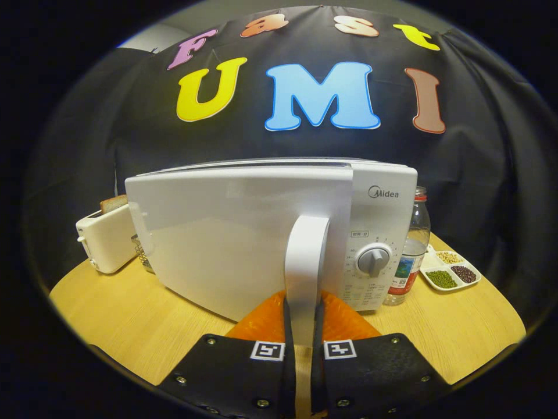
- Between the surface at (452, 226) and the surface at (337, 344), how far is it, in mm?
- ~653 mm.
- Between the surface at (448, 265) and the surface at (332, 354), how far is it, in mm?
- ~398 mm.
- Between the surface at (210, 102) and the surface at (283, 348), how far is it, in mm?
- ~748 mm.
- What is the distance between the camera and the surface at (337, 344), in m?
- ~0.061 m.
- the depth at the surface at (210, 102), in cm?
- ~55.0 cm.
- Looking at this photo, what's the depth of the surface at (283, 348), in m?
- ~0.062 m.
